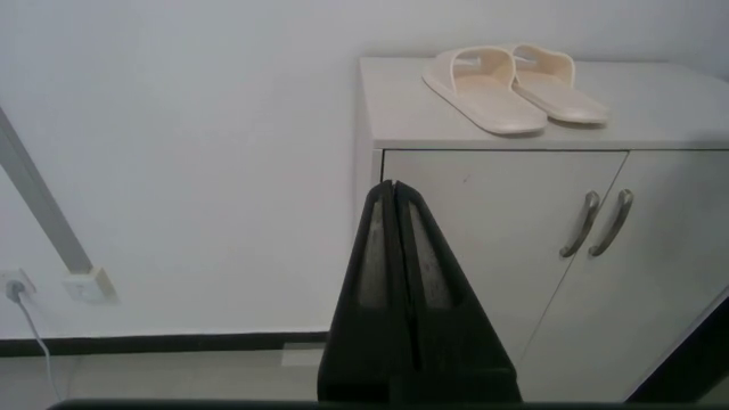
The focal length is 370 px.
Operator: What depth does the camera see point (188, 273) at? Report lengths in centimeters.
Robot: 73 centimeters, roughly.
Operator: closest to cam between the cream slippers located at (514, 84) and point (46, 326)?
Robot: Should be the cream slippers located at (514, 84).
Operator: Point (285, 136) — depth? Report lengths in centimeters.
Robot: 57 centimeters from the camera.
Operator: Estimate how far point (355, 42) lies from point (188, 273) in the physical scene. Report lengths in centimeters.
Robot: Somewhere around 54 centimeters.
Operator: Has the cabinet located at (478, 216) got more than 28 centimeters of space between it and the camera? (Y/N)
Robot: Y.
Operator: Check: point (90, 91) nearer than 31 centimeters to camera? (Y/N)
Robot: N.
